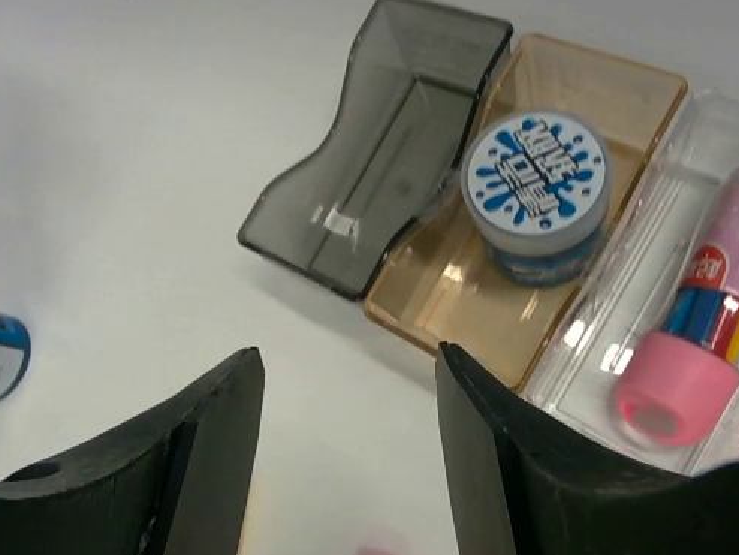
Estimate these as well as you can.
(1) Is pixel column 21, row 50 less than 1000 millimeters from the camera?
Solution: yes
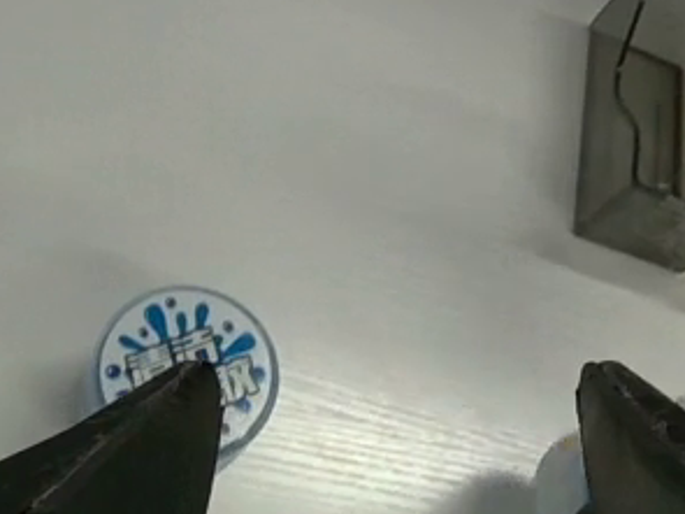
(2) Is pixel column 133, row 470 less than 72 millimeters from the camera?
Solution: no
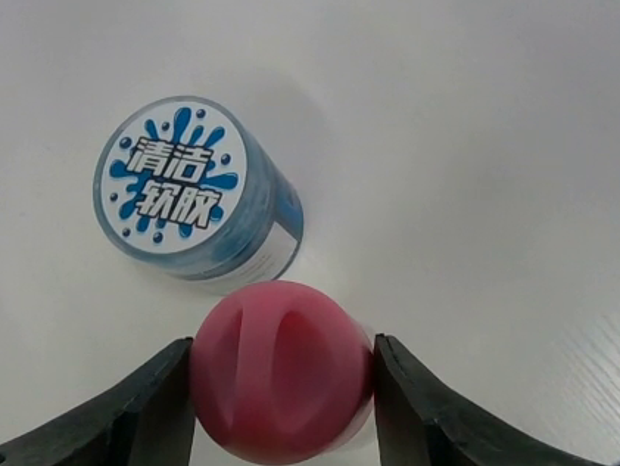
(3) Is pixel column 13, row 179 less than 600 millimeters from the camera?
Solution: yes
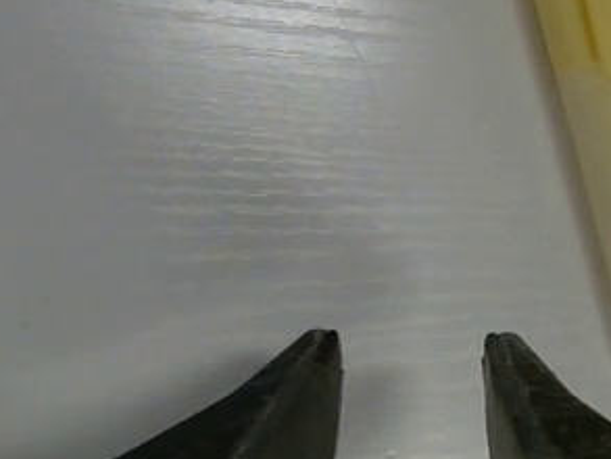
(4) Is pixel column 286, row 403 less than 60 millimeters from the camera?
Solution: no
